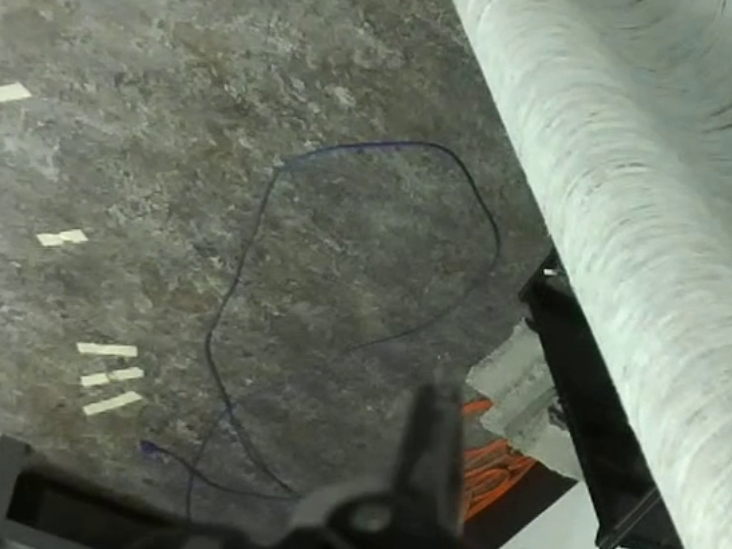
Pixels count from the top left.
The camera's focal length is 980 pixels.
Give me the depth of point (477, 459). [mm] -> Roughly 2430 millimetres.
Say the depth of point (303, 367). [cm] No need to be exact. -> Roughly 215 centimetres.
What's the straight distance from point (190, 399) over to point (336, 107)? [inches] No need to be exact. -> Roughly 31 inches.
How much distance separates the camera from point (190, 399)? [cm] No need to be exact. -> Roughly 220 centimetres.
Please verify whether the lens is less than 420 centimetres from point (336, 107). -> Yes.
